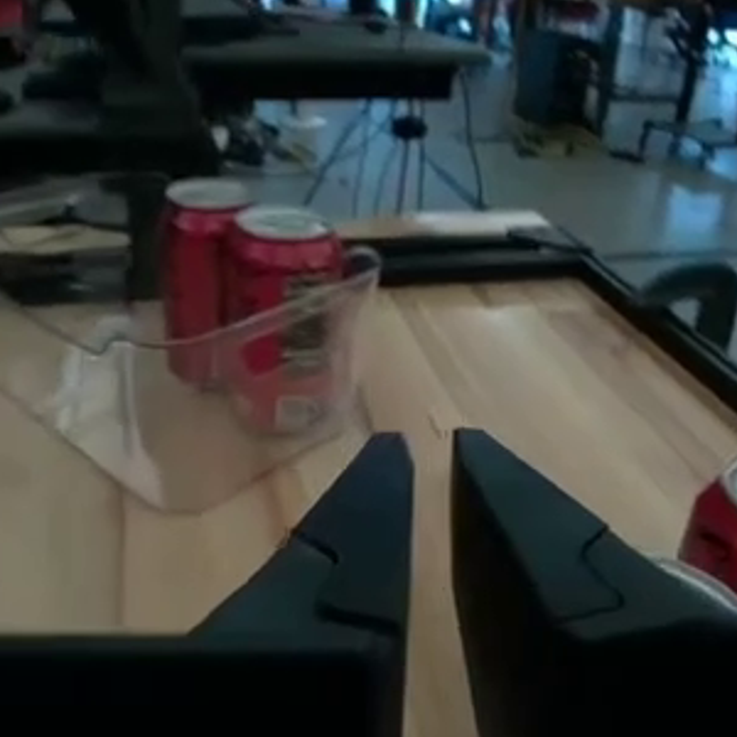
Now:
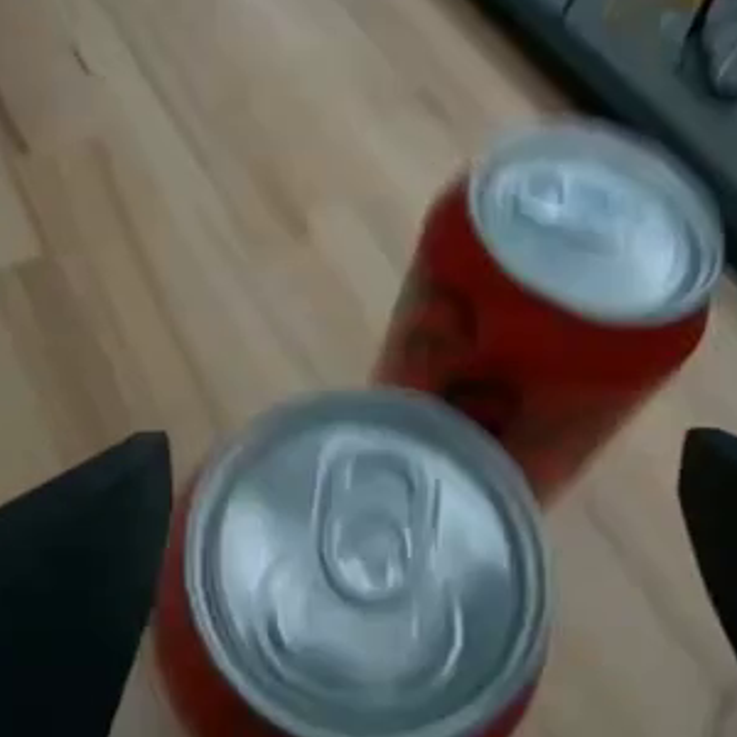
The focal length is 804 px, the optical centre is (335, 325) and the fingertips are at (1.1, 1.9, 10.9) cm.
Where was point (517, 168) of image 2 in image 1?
out of view
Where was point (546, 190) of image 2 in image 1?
out of view
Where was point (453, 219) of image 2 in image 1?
[713, 492]
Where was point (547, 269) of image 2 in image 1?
out of view
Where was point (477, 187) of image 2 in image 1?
[729, 474]
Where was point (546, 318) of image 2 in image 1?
out of view
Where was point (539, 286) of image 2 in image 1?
out of view
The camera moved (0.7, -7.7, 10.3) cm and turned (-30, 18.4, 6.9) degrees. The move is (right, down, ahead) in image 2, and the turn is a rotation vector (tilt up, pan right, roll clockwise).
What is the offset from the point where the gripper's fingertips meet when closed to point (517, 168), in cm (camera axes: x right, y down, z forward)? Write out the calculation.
Match in image 1: out of view, so can't triangulate
Estimated depth ≈ 17.1 cm
Right of the camera = (x - centre x) * depth / focal length = (517 - 335) * 17.1 / 804 = 3.9 cm
Down from the camera = (y - centre y) * depth / focal length = (168 - 325) * 17.1 / 804 = -3.3 cm
Offset = (right, down, depth) - fingertips = (3.9, -3.3, 17.1) - (1.1, 1.9, 10.9) = (2.8, -5.2, 6.2) cm
Is that point where the fingertips would close? no
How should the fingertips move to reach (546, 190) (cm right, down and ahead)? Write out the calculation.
Match in image 1: out of view, so can't triangulate
Estimated depth ≈ 16.8 cm
Right of the camera = (x - centre x) * depth / focal length = (546 - 335) * 16.8 / 804 = 4.4 cm
Down from the camera = (y - centre y) * depth / focal length = (190 - 325) * 16.8 / 804 = -2.8 cm
Offset = (right, down, depth) - fingertips = (4.4, -2.8, 16.8) - (1.1, 1.9, 10.9) = (3.3, -4.7, 5.9) cm
Is that point where the fingertips would close? no
